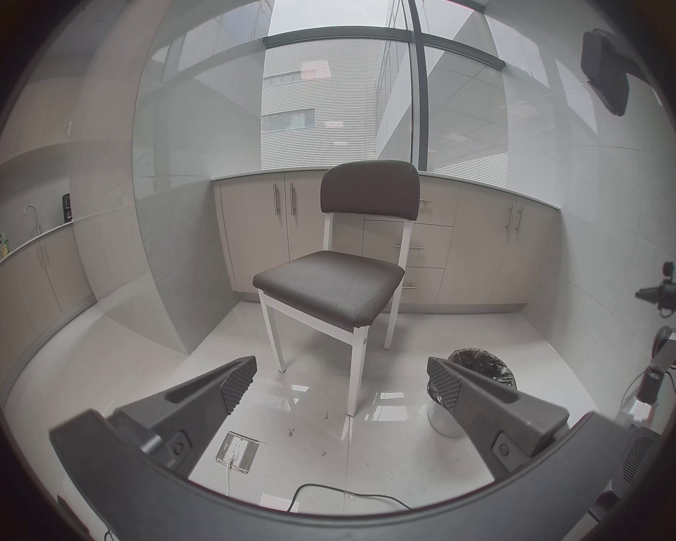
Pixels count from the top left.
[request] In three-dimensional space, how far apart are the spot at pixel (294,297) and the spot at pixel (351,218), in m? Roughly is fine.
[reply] roughly 0.54 m
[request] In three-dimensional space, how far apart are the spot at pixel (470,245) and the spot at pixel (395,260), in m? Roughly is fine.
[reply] roughly 0.42 m
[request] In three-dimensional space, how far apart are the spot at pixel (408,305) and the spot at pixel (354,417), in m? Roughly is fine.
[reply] roughly 0.72 m
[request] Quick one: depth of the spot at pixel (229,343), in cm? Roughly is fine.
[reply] Roughly 80 cm from the viewpoint.
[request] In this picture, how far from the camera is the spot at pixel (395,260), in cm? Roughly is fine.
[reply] Close to 89 cm.
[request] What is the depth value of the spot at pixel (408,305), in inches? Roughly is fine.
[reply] Estimated at 42 in.
